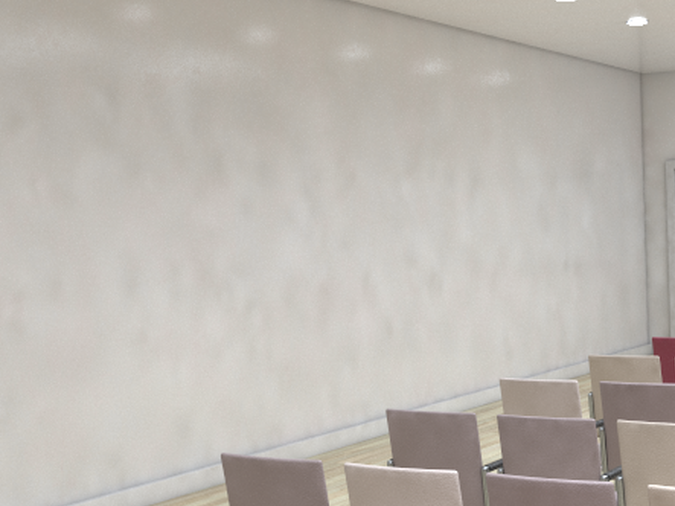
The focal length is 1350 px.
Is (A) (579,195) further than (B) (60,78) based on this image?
Yes

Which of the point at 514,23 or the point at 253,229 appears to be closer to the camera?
the point at 253,229

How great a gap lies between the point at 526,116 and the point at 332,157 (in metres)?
3.78

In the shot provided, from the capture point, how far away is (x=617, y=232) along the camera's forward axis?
15.9 m

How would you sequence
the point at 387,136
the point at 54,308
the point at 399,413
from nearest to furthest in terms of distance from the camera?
the point at 399,413 < the point at 54,308 < the point at 387,136

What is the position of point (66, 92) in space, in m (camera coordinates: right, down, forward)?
(-1.60, -0.95, 8.06)

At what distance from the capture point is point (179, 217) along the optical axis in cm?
894

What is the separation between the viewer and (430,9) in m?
11.3

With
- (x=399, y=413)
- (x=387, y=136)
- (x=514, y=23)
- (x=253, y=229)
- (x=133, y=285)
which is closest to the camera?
(x=399, y=413)

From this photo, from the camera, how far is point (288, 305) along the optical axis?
10.0m

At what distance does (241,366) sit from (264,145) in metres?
1.60

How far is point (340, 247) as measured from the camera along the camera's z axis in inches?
419

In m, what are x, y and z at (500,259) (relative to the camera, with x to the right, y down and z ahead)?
(1.59, 0.07, 13.14)

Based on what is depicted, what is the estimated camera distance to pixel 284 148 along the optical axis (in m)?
9.99

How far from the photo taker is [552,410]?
6985 mm

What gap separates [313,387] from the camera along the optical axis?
1028 centimetres

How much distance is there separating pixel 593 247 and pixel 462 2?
5140 millimetres

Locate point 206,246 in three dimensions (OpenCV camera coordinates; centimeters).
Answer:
(-88, -5, 918)

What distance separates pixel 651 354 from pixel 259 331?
833 centimetres

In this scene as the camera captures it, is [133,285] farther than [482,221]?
No

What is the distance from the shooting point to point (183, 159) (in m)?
8.98

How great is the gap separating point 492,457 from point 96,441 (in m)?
3.03

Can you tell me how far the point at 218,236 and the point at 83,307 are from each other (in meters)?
1.40
